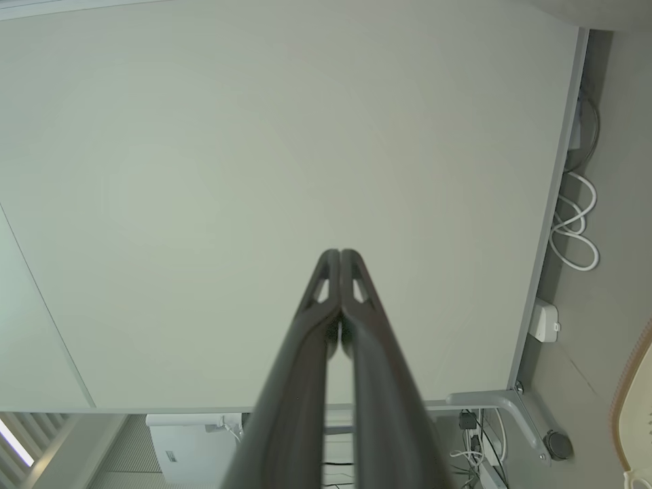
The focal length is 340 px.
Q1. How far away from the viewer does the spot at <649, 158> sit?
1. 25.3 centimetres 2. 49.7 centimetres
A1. 2.

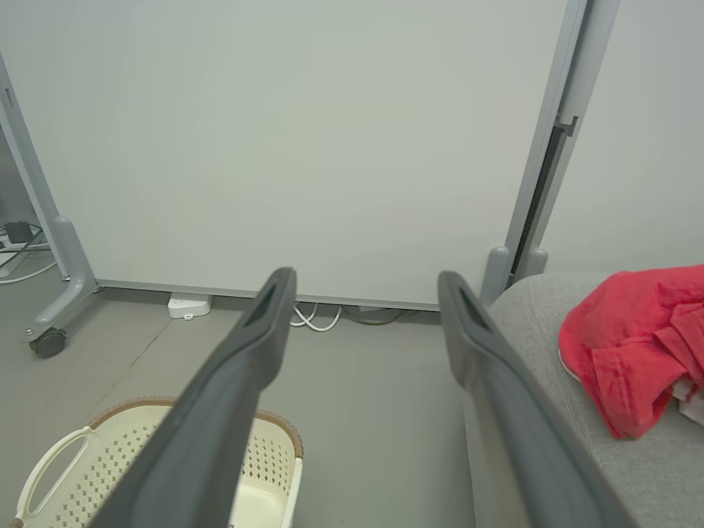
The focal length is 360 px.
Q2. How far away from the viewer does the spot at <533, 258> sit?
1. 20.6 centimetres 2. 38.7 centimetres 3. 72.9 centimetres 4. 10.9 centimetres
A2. 3.

